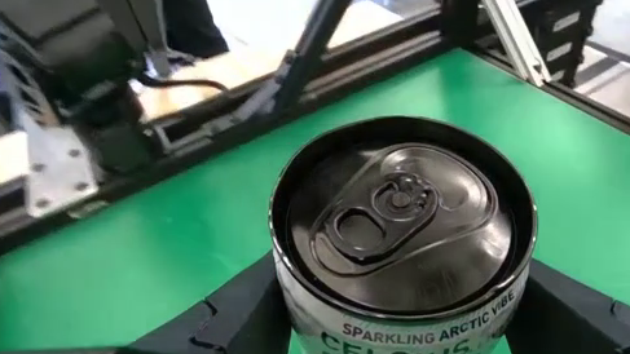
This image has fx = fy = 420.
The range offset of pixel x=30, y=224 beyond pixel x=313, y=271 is 25.0 cm.
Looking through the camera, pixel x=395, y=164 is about 8.9 cm away.
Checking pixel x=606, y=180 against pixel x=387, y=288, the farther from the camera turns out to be pixel x=606, y=180.
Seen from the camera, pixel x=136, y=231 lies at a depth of 32.0 cm.
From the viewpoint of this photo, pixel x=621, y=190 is 27.3 cm away.
